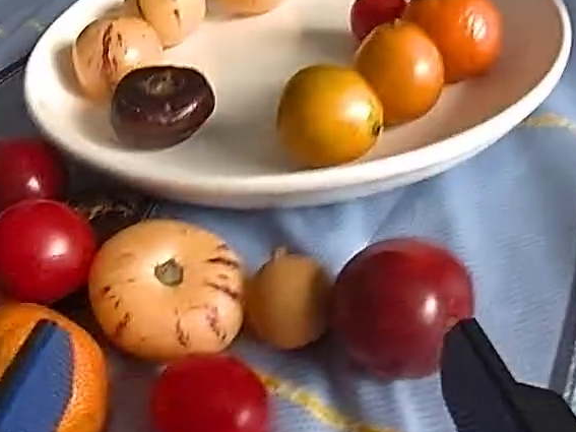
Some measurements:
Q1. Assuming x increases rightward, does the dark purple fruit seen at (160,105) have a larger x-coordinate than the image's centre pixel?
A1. No.

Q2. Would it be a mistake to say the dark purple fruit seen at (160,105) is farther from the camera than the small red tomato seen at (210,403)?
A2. No.

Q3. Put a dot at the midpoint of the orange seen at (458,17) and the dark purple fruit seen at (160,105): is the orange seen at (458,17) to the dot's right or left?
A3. Right.

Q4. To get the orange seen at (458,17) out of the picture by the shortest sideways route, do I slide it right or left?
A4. Right.

